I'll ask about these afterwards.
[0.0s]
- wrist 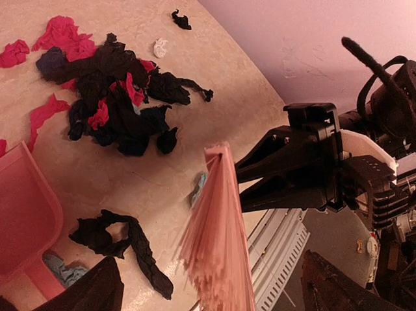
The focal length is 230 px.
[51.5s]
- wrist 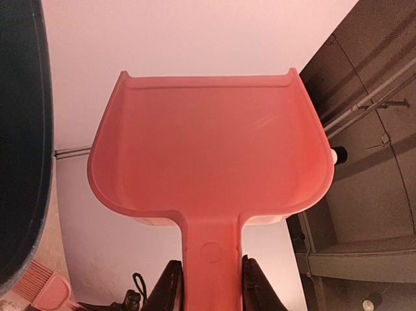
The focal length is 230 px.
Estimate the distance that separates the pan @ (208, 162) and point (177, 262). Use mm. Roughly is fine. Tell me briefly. Straight line: 71 millimeters.
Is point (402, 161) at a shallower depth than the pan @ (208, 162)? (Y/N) N
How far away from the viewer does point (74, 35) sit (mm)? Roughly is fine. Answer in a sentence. That's 377 millimeters.
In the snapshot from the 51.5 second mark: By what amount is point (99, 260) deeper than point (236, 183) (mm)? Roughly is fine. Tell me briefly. 613 millimeters farther.
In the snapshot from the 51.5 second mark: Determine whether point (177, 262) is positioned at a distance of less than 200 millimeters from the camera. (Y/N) Y
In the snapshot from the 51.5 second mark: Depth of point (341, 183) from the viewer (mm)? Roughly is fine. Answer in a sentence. It's about 2862 millimeters away.
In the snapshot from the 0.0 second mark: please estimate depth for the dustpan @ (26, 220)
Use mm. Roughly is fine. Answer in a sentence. I'd estimate 200 millimeters.
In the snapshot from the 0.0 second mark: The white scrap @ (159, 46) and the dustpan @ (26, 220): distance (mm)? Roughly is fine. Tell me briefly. About 391 millimeters, straight-line.
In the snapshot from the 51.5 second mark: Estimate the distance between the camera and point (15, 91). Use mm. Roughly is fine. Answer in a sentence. It's about 167 millimeters away.
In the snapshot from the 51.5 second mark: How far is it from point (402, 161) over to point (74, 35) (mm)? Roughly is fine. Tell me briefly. Around 2822 millimeters.
